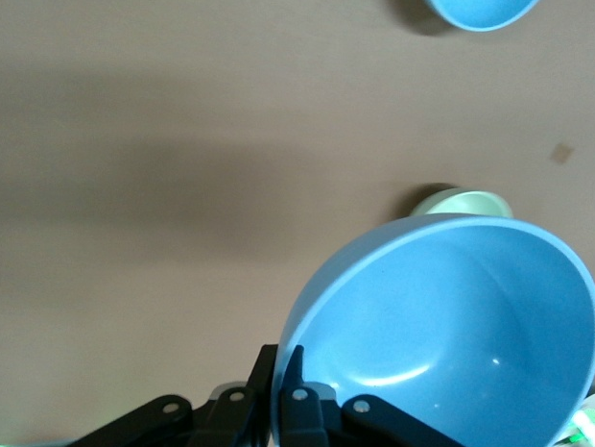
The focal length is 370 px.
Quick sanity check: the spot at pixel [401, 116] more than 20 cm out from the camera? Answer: yes
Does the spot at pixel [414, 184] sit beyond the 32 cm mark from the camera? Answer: yes
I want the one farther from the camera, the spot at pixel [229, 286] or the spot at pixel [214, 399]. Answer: the spot at pixel [229, 286]
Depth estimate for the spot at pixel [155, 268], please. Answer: 44.6 cm
